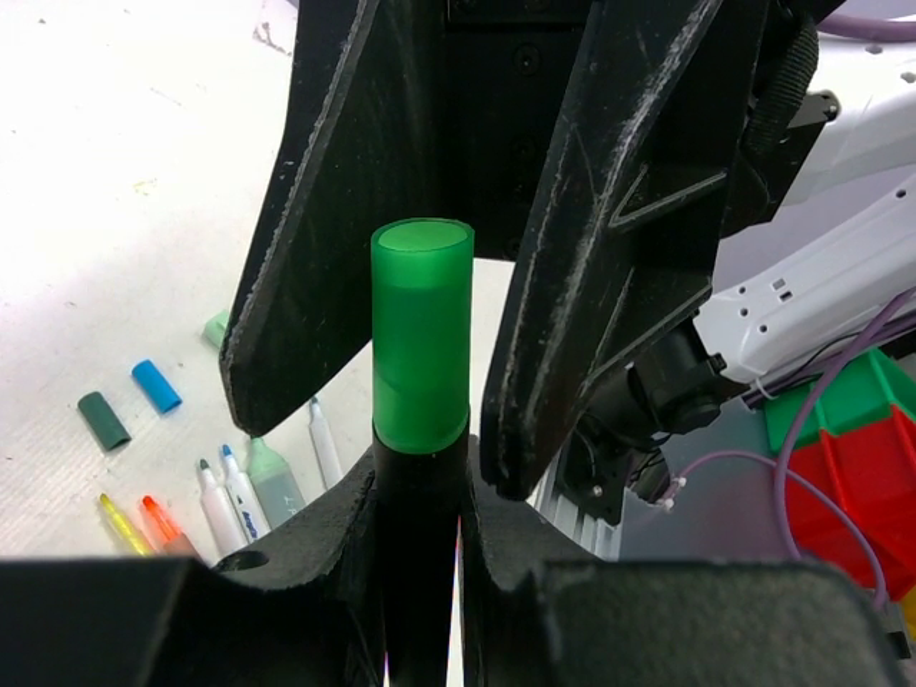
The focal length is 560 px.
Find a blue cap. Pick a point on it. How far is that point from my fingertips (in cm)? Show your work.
Where the fingertips would meet: pixel (435, 440), depth: about 14.8 cm
Blue cap: pixel (159, 384), depth: about 31.2 cm
Ahead = object depth - fingertip depth = 31.2 - 14.8 = 16.4 cm
Right of the fingertips: about -16.5 cm
Down from the fingertips: about -0.4 cm
Straight-line distance = sqrt(ahead^2 + right^2 + down^2) = sqrt(16.4^2 + (-16.5)^2 + (-0.4)^2) = 23.3 cm
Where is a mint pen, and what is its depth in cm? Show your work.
Location: (271, 480)
Edges: (254, 487), (291, 471)
Size in the image = sqrt((291 - 254)^2 + (487 - 471)^2) = 40 px
Actual size: about 2.3 cm
Depth = focal length * actual size / size in the image = 560 * 2.3 / 40 = 32.2 cm
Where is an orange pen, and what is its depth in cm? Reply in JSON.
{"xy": [168, 525], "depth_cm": 27.9}
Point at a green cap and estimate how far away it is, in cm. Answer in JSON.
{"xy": [422, 337], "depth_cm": 8.0}
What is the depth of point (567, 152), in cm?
7.0
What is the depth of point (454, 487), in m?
0.097
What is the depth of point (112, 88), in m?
0.408
